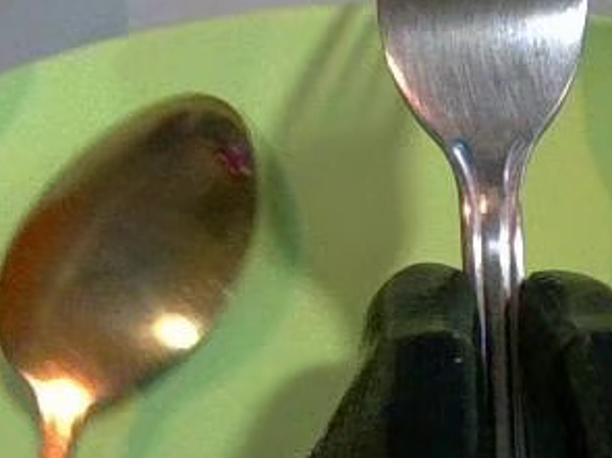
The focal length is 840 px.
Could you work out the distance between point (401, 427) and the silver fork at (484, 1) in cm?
6.3
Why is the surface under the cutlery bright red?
It's actually green, not red.
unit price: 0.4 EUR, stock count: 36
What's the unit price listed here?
The unit price is 0.4 EUR.
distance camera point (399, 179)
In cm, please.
13.8
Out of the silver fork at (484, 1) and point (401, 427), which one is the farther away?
silver fork at (484, 1)
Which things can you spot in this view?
I can see a spoon, a fork, two dark gripper fingers and a green surface.
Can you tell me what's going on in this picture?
A gripper with dark fingertips is at the handle of a shiny metal utensil, with a spoon lying nearby on a green surface.
